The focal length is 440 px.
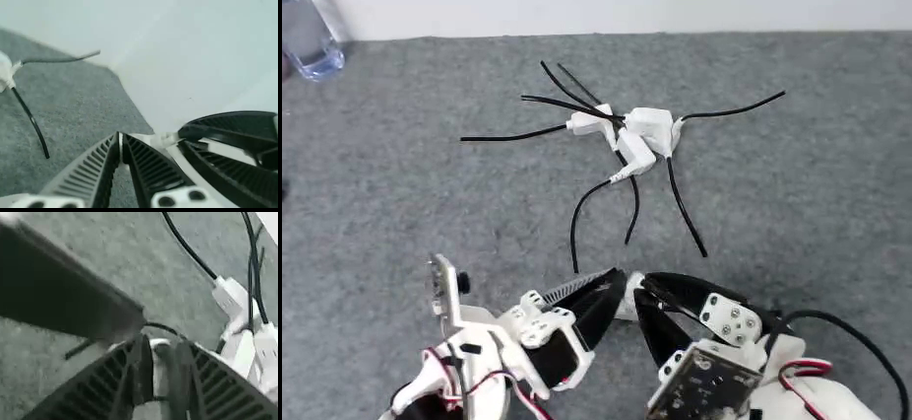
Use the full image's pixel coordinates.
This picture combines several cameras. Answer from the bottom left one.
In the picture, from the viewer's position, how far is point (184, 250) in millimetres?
463

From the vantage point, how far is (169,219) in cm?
47.0

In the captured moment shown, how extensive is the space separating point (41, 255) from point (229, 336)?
33.9 centimetres

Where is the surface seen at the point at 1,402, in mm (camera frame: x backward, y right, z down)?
(-318, -92, 57)

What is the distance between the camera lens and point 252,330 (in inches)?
17.25

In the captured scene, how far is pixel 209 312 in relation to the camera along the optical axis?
1.454 feet

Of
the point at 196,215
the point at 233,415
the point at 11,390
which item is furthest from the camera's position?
the point at 196,215

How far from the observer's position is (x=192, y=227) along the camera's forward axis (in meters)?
0.484

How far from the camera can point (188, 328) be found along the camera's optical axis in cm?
42.1

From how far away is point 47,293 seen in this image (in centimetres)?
12.0

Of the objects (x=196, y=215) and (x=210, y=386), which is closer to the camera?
(x=210, y=386)

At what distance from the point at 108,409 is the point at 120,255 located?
325 millimetres

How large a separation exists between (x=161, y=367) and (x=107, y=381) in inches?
0.85

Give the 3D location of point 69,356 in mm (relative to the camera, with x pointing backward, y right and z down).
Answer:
(-354, -53, 31)

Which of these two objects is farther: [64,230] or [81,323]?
[64,230]

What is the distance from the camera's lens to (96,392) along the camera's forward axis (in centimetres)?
10.7

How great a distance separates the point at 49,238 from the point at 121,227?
0.077 meters
